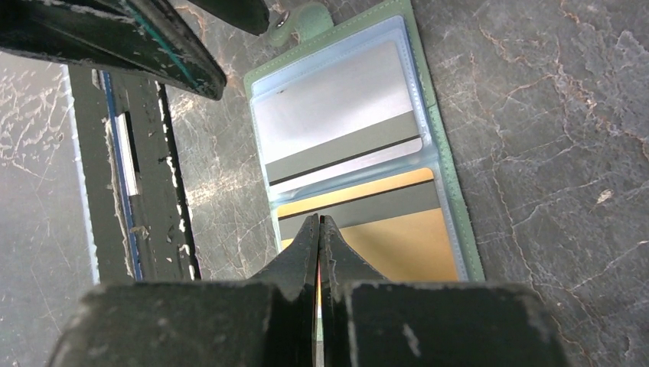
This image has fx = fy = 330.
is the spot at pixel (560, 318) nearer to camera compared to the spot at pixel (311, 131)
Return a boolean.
true
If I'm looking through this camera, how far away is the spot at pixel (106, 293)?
about 3.3 centimetres
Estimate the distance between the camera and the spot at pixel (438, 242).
about 14.0 centimetres
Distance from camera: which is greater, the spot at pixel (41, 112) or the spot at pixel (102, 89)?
the spot at pixel (41, 112)
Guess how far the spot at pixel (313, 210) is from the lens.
about 17.1 centimetres
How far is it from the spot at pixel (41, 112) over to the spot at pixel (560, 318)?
about 45.2 centimetres
